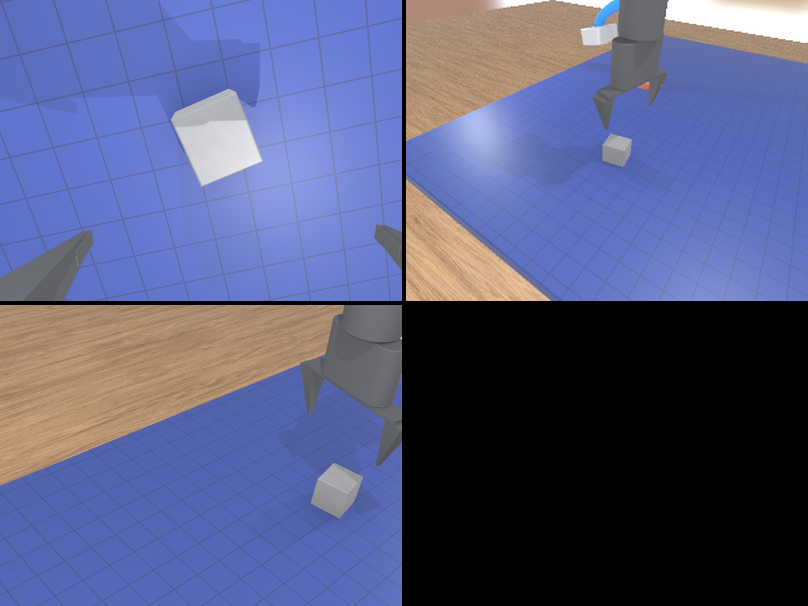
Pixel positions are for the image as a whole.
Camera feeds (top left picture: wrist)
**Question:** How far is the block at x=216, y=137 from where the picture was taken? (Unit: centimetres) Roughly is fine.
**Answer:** I'd estimate 17 cm.

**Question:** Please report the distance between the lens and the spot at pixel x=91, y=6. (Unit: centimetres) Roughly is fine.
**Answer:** The depth is 19 cm.

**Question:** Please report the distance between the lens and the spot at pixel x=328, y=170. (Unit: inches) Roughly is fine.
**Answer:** It's roughly 9 in from the lens.

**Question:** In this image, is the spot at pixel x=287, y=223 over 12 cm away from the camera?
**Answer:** yes

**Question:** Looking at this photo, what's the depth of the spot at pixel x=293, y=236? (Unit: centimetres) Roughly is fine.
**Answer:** It's about 23 cm away.

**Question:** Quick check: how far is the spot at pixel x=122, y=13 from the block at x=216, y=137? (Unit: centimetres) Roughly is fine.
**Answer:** That's roughly 10 cm.

